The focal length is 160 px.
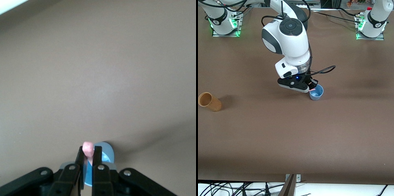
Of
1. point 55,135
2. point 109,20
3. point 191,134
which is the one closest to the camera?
point 191,134

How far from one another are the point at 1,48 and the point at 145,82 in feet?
1.472

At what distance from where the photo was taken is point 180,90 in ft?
1.244

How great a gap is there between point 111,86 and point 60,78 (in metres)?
0.148

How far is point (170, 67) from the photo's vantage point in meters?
0.384

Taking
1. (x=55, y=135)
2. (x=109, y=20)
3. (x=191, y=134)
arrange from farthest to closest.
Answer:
(x=55, y=135) → (x=109, y=20) → (x=191, y=134)

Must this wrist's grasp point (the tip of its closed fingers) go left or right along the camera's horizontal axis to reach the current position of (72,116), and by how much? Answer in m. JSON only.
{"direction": "left", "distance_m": 0.066}

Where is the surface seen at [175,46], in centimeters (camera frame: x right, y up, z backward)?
(18.9, 12.6, -38.2)

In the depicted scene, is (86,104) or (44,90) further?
(44,90)

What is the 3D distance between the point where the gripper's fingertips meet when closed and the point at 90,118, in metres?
0.268

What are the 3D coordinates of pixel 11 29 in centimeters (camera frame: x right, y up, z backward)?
(-26.4, 21.0, -48.8)

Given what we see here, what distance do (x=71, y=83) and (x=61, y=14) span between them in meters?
0.200

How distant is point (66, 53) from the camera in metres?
0.448

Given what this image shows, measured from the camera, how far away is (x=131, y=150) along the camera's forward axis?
0.406 m

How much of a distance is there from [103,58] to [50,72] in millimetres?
160

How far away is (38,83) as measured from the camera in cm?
46.8

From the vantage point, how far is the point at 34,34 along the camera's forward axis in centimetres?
47.1

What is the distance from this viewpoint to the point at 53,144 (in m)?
0.456

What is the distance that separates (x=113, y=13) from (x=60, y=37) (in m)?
0.161

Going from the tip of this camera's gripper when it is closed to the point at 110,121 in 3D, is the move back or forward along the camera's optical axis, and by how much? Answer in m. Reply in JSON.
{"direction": "forward", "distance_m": 0.255}

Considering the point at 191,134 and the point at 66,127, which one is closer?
the point at 191,134

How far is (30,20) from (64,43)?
0.433 feet

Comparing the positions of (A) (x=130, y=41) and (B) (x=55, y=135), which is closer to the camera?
(A) (x=130, y=41)

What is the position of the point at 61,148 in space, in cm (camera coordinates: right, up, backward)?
(-10.4, -14.4, -45.1)

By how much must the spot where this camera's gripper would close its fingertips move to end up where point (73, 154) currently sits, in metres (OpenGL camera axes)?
(-0.062, -0.097, -0.279)

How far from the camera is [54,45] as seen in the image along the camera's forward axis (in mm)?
456

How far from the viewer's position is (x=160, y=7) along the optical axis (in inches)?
15.35
